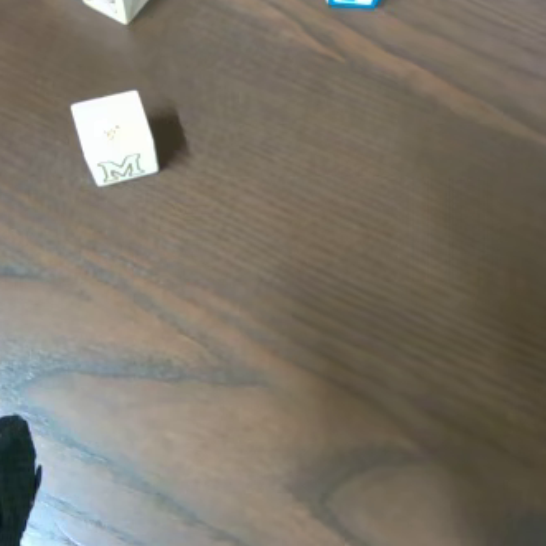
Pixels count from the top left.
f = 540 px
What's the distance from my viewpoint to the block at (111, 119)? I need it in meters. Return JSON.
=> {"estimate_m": 0.239}
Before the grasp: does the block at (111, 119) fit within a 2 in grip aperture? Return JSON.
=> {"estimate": true}
